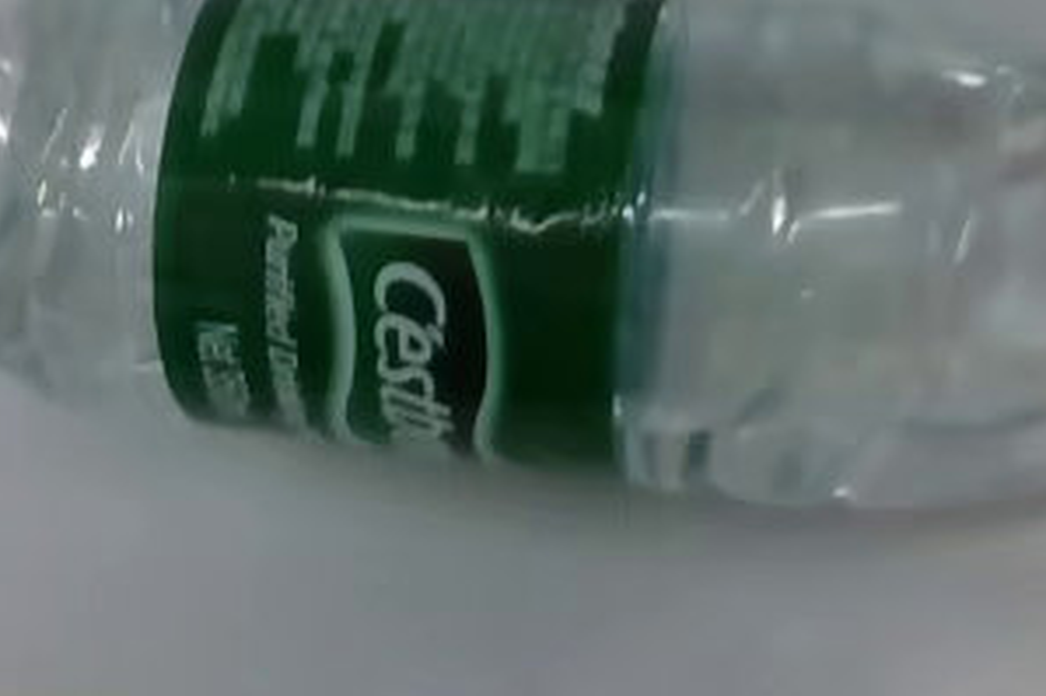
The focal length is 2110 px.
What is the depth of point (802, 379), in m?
0.245
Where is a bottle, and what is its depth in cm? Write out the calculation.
Location: (750, 250)
Endpoints: (722, 495), (767, 0)
Apparent size = sqrt((767 - 722)^2 + (495 - 0)^2) = 497 px
Physical size ≈ 6.0 cm
Depth = focal length * physical size / apparent size = 2110 * 6.0 / 497 = 25.5 cm
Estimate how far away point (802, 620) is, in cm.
26.7
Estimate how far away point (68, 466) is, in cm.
29.1
